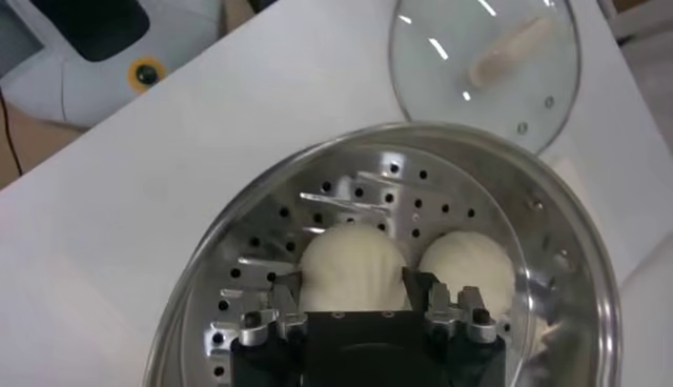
The perforated tray at pixel 264,225 is at a depth of 0.24 meters.
Weighing point 141,217 against point 616,265 for camera distance, the nearer is point 141,217.
Point 550,366 is at a depth of 0.27 meters.
From where the picture was taken, point 382,362 is about 0.13 meters away.
From point 98,148 to the perforated tray at pixel 264,225 it is 0.23 meters.
